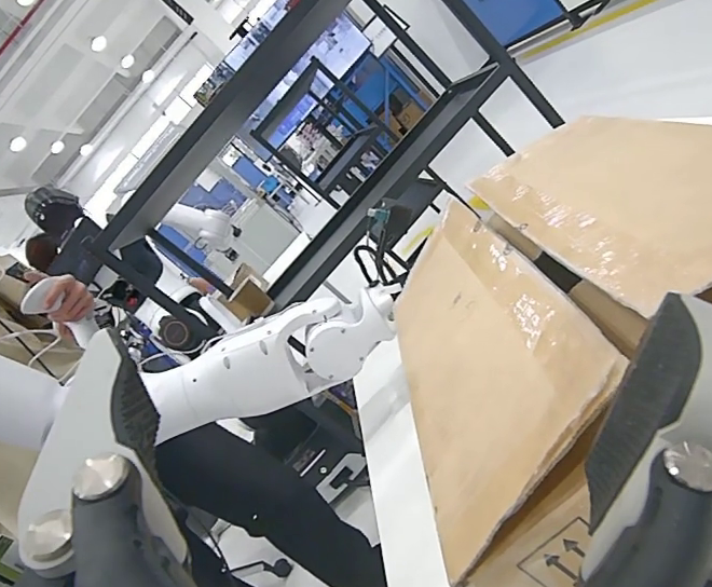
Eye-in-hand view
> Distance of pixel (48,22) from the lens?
496.6 cm
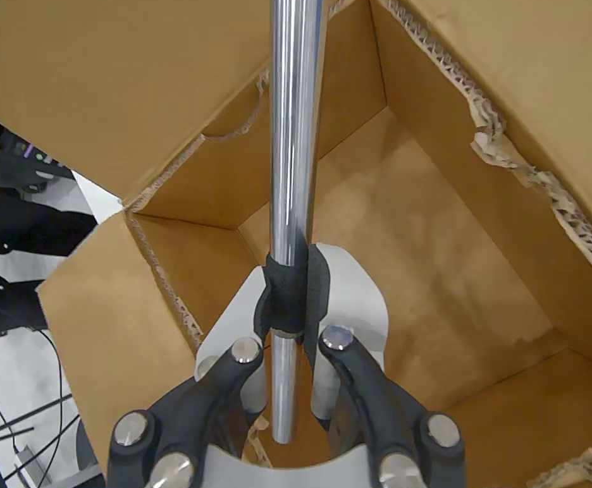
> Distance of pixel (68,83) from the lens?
18.0 cm
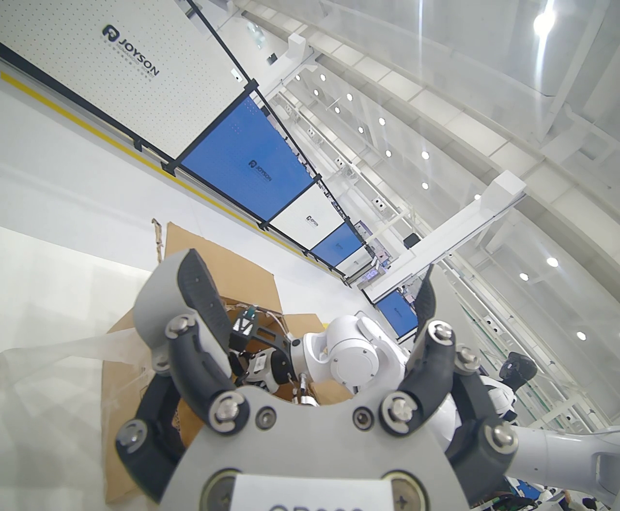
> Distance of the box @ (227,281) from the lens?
46.1 cm
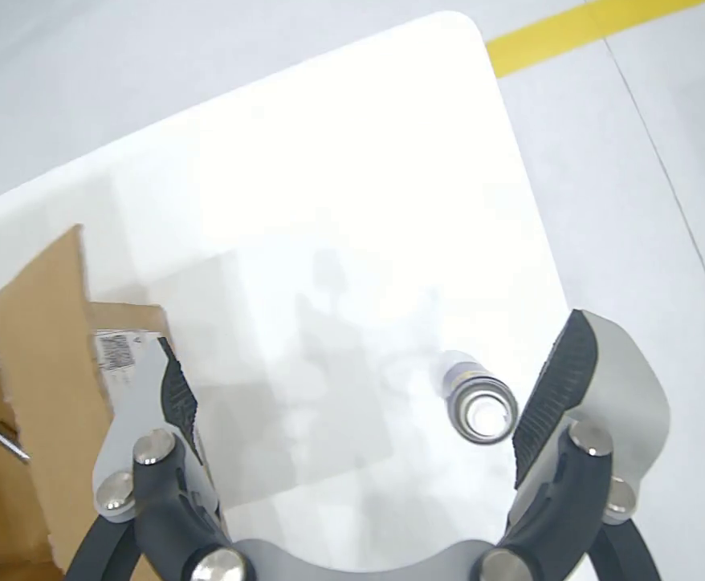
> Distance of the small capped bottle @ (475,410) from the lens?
22.6 cm
